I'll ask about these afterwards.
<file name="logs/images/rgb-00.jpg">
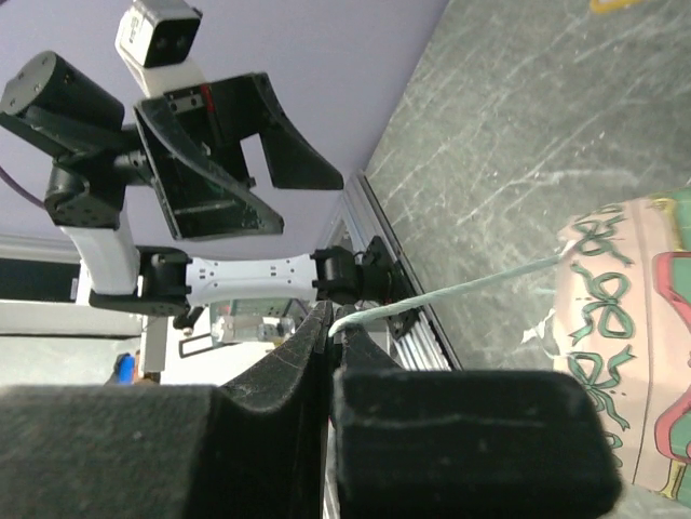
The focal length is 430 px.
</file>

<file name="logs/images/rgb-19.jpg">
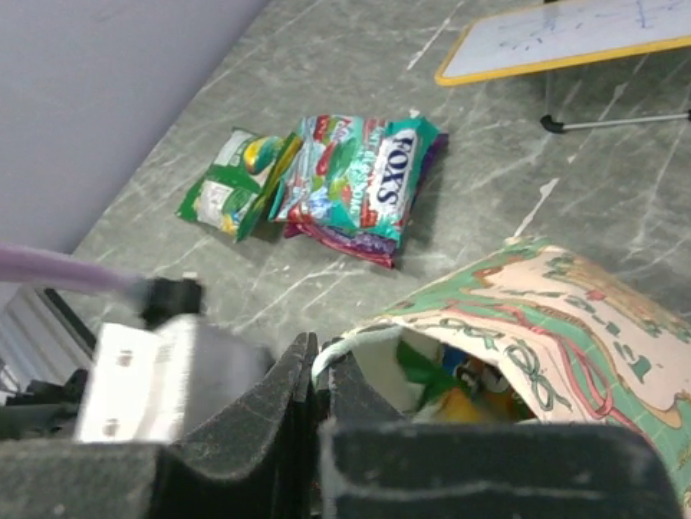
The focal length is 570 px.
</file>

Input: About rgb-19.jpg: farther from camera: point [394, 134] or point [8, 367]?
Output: point [8, 367]
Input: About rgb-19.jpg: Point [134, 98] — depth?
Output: 30.3 inches
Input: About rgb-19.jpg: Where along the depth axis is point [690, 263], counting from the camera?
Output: 18.2 inches
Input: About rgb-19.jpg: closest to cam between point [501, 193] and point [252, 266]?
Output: point [501, 193]
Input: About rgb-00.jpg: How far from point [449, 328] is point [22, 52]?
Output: 28.8 inches
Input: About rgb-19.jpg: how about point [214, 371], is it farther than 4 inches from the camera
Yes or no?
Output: yes
